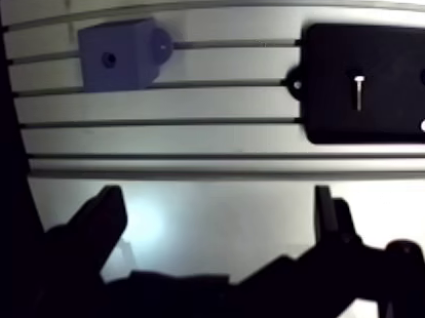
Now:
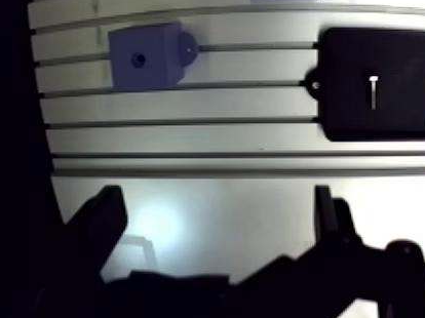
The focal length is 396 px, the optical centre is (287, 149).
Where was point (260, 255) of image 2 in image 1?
[240, 259]
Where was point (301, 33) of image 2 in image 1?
[282, 29]
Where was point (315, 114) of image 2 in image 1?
[297, 115]
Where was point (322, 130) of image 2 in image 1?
[305, 132]
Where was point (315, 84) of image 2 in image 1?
[297, 84]
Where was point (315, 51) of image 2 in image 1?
[297, 49]
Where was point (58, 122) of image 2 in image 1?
[32, 122]
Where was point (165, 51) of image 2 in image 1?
[137, 51]
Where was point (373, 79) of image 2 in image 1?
[358, 79]
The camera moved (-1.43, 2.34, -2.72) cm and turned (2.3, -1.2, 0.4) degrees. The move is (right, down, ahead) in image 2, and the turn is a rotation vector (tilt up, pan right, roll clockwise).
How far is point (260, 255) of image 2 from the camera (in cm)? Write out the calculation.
In image 1: (240, 259)
Lens distortion: small
With the camera's turn undone = (240, 259) rotated by (-2.3, 1.2, -0.4) degrees = (249, 276)
Parallax in y = 276 − 255 = 21 px
Pixels from centre = 276 − 149 = 127 px
Depth = (focal length × move down − pixels from centre × move ahead) / parallax = (396 × 2.34 − 127 × (-2.72)) / 21 = (926.64 − (-345.44)) / 21 = 1272.08 / 21 = 60.6 cm
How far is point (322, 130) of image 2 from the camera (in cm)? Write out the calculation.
In image 1: (305, 132)
Lens distortion: small
With the camera's turn undone = (305, 132) rotated by (-2.3, 1.2, -0.4) degrees = (313, 148)
Parallax in y = 148 − 130 = 18 px
Pixels from centre = 148 − 149 = -1 px
Depth = (focal length × move down − pixels from centre × move ahead) / parallax = (396 × 2.34 − (-1) × (-2.72)) / 18 = (926.64 − 2.72) / 18 = 923.92 / 18 = 51.3 cm
